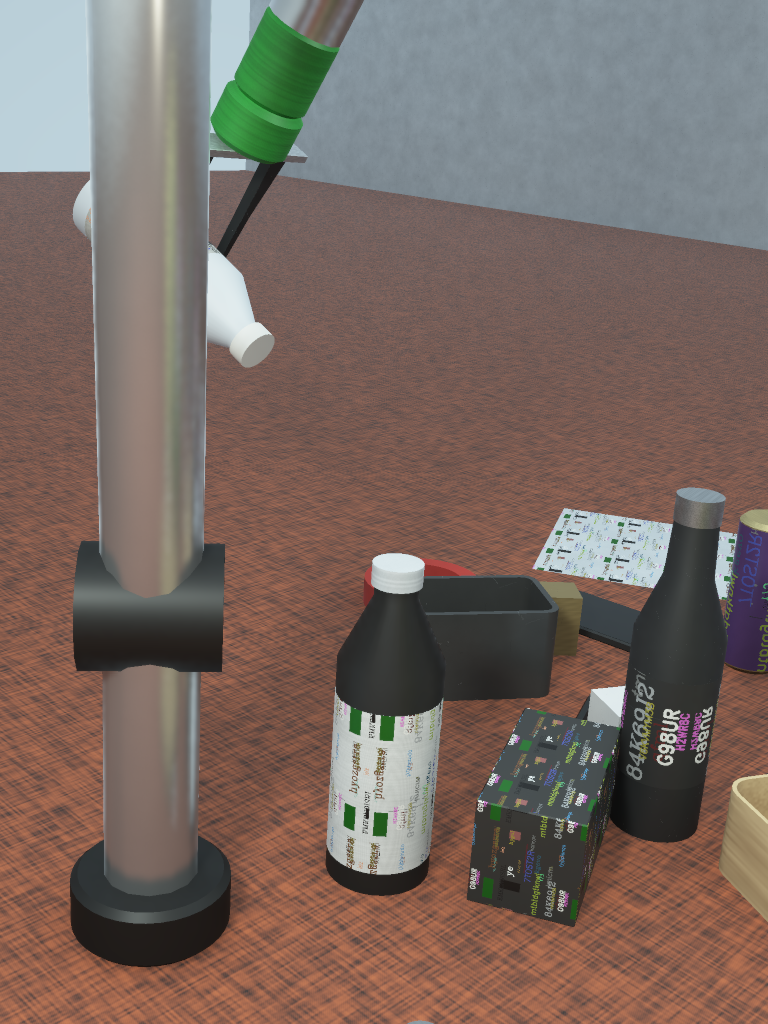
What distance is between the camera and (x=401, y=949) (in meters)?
0.725

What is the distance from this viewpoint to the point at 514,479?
62.64 inches

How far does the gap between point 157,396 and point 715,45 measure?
3.993 m

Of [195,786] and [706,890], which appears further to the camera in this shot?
[706,890]

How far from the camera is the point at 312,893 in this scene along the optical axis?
0.769 meters

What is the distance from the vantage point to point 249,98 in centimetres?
83.5

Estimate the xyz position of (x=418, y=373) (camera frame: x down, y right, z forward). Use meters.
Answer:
(-0.229, 0.057, 2.119)

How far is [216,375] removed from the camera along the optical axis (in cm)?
201.6

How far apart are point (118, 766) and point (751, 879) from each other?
390 mm

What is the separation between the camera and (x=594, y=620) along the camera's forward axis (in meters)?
1.167

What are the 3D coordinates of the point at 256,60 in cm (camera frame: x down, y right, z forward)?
(-29.0, -8.2, 82.4)

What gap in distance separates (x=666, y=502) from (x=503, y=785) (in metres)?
0.838

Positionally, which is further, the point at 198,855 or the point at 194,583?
the point at 198,855

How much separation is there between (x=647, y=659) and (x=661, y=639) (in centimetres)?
1.8

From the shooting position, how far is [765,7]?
398.5 centimetres

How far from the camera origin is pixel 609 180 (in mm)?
4505

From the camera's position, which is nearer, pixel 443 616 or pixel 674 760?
pixel 674 760

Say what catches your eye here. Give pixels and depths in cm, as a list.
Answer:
- bin [492,638]: 100.5 cm
